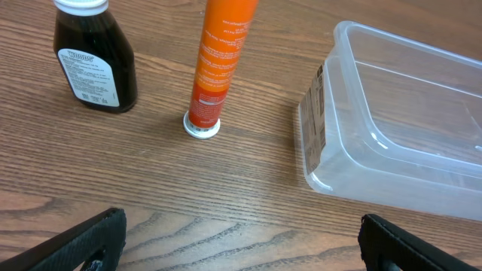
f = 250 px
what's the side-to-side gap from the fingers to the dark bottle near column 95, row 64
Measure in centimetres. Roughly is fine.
Left 10 cm
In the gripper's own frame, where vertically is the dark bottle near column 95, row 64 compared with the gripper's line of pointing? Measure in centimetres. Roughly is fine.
Up 4 cm
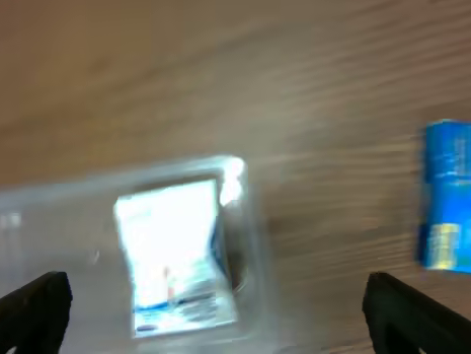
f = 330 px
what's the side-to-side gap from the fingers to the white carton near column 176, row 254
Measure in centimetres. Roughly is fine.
Left 3 cm
